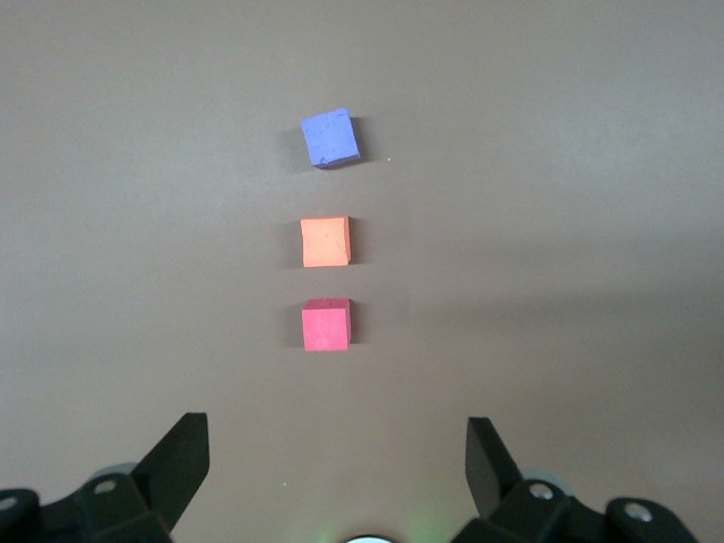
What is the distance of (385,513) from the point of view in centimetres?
70.6

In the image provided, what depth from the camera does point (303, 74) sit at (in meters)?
0.596

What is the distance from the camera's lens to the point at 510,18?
0.573 metres

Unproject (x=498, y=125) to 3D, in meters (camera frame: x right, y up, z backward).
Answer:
(0.181, 0.207, -0.597)

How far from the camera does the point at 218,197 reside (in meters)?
0.630

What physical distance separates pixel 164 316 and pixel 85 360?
152 millimetres

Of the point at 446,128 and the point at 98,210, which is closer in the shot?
the point at 446,128

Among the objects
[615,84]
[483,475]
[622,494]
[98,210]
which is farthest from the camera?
[622,494]

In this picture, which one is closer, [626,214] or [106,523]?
[106,523]

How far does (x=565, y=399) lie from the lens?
25.95 inches

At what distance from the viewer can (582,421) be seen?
664 millimetres

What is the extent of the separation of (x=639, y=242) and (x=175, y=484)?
2.195 feet

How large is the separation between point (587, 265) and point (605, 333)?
4.18 inches

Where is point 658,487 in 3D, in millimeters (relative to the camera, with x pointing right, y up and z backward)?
(456, -328, -676)

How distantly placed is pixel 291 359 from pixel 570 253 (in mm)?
437

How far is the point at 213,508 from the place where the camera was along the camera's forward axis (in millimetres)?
718

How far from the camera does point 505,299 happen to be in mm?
637

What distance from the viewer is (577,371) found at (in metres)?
0.651

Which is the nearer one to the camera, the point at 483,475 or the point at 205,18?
the point at 483,475

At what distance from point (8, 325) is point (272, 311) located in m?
0.416

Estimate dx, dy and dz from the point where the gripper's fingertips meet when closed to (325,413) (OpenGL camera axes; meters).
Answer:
(-0.052, -0.151, -0.516)

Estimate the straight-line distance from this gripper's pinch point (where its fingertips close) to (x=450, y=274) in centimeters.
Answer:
49.3

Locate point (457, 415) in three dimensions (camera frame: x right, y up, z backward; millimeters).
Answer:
(141, -214, -671)

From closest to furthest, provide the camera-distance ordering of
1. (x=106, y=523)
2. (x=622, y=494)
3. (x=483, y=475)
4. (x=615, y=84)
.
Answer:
1. (x=106, y=523)
2. (x=483, y=475)
3. (x=615, y=84)
4. (x=622, y=494)

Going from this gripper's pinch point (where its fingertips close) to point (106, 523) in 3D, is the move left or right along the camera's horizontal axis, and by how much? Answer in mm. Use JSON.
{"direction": "left", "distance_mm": 43}

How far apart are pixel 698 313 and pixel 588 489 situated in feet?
1.030

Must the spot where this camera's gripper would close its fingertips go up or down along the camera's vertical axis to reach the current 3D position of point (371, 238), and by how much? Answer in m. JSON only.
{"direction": "up", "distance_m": 0.117}
